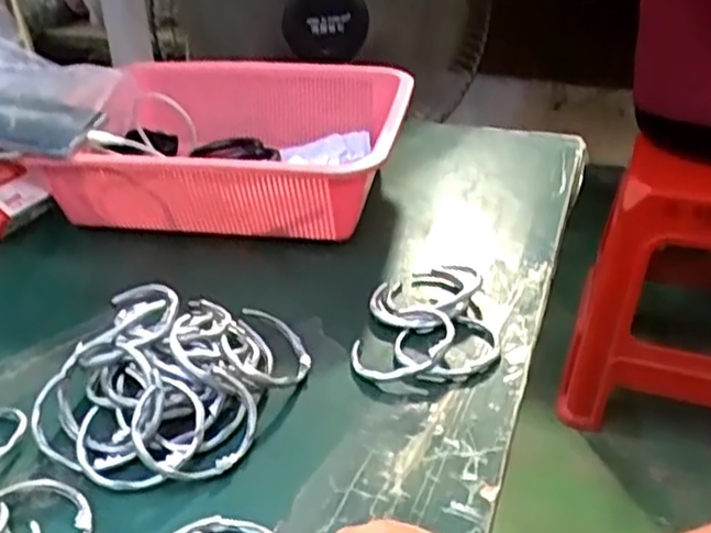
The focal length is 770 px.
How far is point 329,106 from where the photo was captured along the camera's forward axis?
716 mm

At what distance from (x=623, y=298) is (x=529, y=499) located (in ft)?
1.24

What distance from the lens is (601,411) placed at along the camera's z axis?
145.0cm

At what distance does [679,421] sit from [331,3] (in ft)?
3.48

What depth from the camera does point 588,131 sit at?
7.817 feet

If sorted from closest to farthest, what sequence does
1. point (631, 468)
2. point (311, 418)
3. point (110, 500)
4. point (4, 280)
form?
1. point (110, 500)
2. point (311, 418)
3. point (4, 280)
4. point (631, 468)

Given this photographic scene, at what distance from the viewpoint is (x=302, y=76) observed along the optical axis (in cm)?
69.9

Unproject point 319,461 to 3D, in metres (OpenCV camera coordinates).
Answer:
(-0.020, 0.105, 0.418)

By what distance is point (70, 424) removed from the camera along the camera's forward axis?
0.43m

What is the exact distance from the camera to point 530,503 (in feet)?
4.20

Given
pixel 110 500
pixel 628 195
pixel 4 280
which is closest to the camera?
pixel 110 500

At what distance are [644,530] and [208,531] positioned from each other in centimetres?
115.7

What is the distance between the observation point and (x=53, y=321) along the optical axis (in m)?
0.54

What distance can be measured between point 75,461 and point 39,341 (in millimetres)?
134

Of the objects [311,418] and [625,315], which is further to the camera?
[625,315]

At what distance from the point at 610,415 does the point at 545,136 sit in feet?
2.92

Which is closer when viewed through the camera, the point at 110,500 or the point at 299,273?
the point at 110,500

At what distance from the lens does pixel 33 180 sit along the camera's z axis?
61.5 cm

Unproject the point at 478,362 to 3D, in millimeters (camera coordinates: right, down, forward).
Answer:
(76, 59, 476)

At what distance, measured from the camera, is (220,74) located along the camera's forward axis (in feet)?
2.40

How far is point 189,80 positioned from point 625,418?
110.3cm

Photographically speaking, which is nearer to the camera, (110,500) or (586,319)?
(110,500)

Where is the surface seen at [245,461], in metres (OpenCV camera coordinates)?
(-0.060, 0.105, 0.418)
